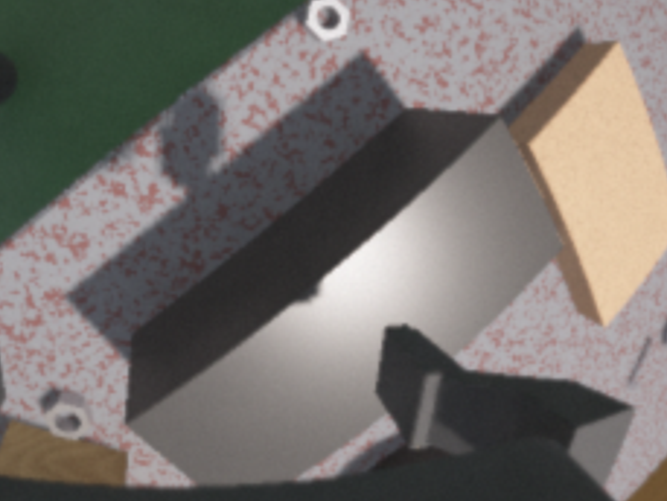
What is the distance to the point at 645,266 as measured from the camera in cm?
26.9

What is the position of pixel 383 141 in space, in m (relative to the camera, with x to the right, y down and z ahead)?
(0.021, -0.043, 0.203)

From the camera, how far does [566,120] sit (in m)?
0.218

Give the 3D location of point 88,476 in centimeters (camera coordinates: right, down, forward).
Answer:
(-10.0, 10.5, 19.3)

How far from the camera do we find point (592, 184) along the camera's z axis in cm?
23.4

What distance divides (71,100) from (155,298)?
631mm

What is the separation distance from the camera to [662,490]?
1134 mm

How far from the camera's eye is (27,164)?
687 mm

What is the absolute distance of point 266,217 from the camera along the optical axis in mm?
209

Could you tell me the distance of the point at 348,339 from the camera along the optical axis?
15.9cm

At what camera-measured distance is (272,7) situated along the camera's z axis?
746 mm
